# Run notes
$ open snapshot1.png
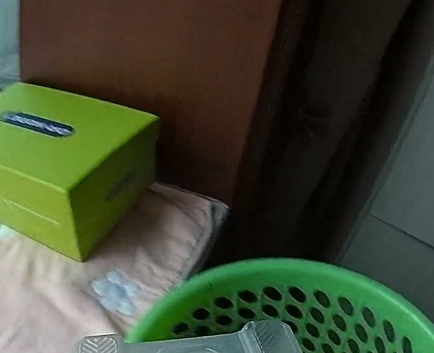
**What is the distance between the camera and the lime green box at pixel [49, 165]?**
11.7 inches

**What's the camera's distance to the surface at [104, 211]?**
13.3 inches

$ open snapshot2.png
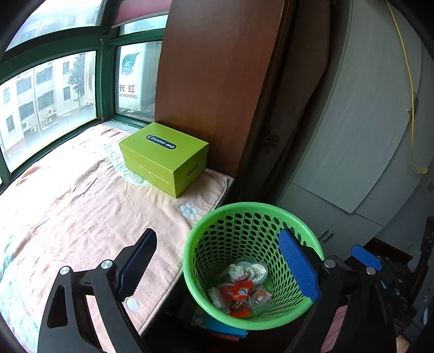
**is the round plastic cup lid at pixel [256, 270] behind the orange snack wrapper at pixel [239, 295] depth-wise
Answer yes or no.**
yes

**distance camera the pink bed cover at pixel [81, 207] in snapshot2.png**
12.3 inches

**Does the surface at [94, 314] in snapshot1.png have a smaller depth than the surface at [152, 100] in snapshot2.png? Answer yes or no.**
yes

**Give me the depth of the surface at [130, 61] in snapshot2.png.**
27.8 inches

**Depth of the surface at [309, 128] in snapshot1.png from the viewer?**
27.3 inches

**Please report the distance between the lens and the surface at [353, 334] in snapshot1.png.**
12.4 inches

